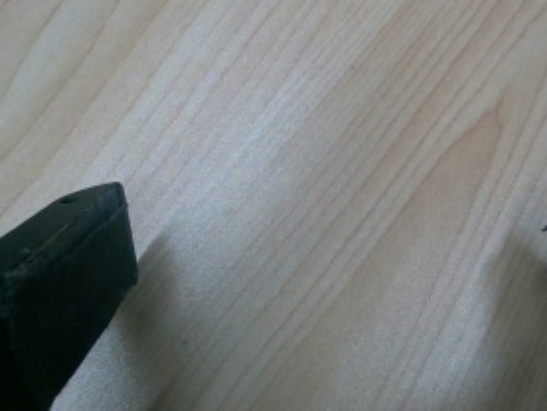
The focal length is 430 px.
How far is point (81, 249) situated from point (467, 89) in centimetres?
10.0

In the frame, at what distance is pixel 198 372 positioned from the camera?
9.2 centimetres

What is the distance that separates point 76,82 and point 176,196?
46 millimetres

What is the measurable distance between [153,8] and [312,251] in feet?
0.29

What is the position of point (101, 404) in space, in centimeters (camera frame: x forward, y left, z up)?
(9.2, 3.5, -4.1)

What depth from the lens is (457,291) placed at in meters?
0.09

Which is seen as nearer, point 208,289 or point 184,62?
point 208,289

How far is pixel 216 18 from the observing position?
0.418ft

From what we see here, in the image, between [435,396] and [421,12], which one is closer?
[435,396]

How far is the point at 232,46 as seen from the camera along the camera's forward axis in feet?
0.40

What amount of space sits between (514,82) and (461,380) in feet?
0.26

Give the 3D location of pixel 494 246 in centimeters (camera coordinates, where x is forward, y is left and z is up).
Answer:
(9.6, -5.2, -1.0)

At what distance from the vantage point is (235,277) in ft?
0.33

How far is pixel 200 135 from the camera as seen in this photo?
113 millimetres

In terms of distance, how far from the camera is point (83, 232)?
0.236 ft

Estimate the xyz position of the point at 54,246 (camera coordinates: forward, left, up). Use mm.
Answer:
(65, 32, -6)

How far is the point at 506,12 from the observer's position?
0.12 metres

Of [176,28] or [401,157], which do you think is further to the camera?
[176,28]

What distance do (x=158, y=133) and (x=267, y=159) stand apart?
3.0 cm

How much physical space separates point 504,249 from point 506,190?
1.5cm

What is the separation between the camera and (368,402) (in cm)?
8.7
